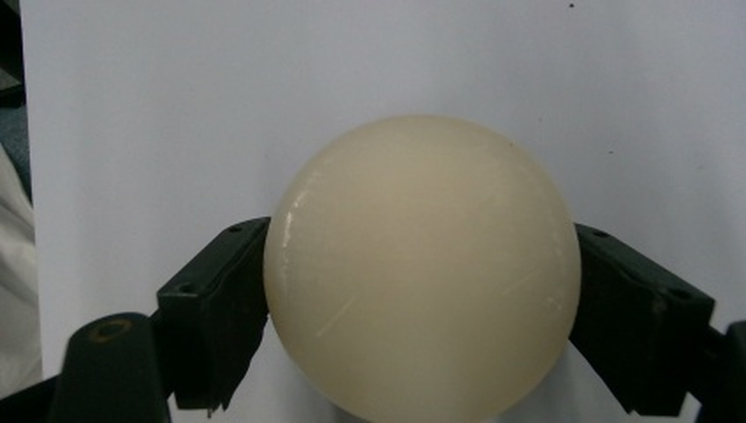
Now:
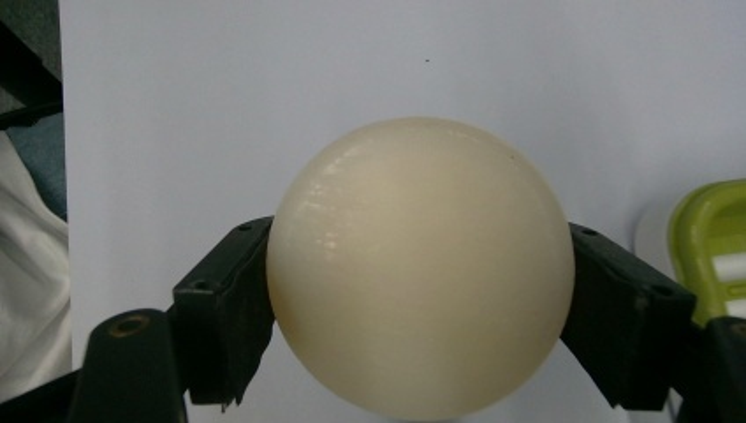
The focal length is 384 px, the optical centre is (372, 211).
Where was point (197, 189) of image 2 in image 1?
[224, 208]
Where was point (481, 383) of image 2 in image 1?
moved
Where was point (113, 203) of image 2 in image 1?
[102, 229]
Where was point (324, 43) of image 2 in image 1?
out of view
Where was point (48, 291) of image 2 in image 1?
[40, 317]
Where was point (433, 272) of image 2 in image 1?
moved
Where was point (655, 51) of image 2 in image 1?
out of view
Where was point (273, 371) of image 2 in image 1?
out of view
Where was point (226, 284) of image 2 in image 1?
on the gripper
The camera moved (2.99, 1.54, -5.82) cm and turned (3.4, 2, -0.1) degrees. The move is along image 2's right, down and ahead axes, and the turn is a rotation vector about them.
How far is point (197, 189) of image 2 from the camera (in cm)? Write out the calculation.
In image 1: (224, 208)
Lens distortion: small
Without the rotation = (224, 208) rotated by (-3.4, -2, 0.1) degrees = (208, 231)
Disparity in y = 231 − 189 = 42 px
Pixels from centre = 231 − 211 = 20 px
Depth = (focal length × move down − pixels from centre × move ahead) ÷ disparity = (384 × 1.54 − 20 × (-5.82)) ÷ 42 = (591.36 − (-116.4)) ÷ 42 = 707.76 ÷ 42 = 16.9 cm
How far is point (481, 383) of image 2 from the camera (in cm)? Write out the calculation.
In image 1: it moved, so can't triangulate
Estimated depth ≈ 7.3 cm
